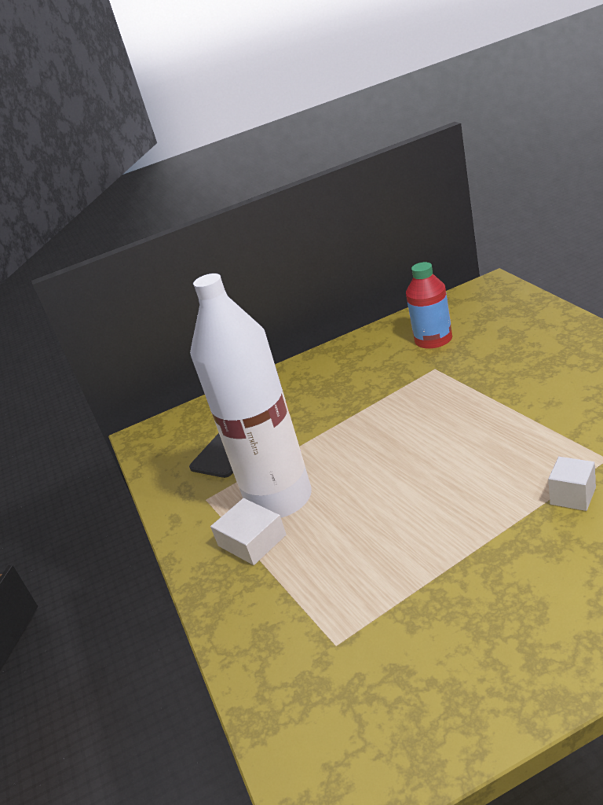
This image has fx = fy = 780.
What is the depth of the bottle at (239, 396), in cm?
89.6
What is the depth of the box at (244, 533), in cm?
94.1
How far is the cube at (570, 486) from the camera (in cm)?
86.0
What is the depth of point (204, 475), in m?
1.086
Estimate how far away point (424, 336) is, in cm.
121.1
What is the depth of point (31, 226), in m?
4.091
